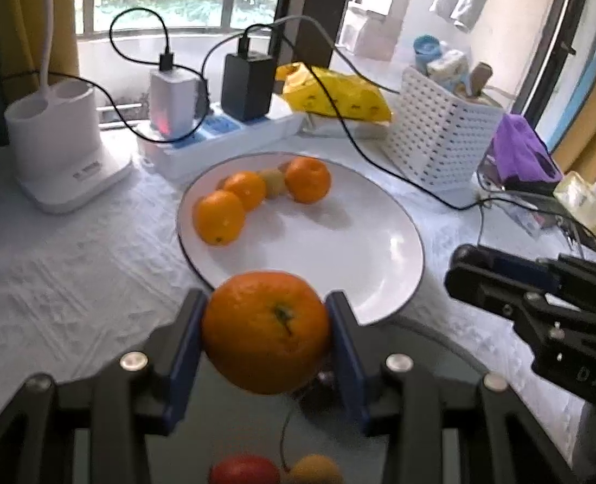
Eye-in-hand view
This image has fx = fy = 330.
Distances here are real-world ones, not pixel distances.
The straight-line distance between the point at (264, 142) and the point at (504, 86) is 134.6cm.
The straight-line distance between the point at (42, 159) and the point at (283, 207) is 21.1cm.
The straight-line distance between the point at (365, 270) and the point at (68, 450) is 21.8cm.
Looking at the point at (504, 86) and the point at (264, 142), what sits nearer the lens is the point at (264, 142).
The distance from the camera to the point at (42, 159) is 20.7cm.
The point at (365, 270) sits 24.4cm from the camera.
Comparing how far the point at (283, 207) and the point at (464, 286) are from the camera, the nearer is the point at (464, 286).
